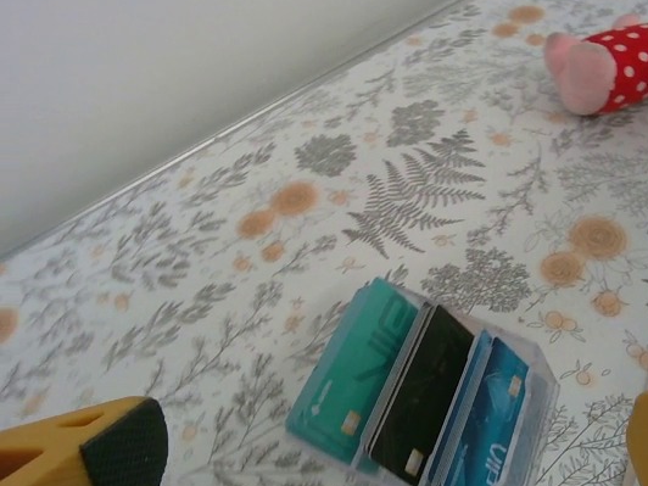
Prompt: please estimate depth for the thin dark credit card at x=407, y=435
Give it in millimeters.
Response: 240 millimetres

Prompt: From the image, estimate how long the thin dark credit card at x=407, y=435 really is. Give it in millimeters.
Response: 86 millimetres

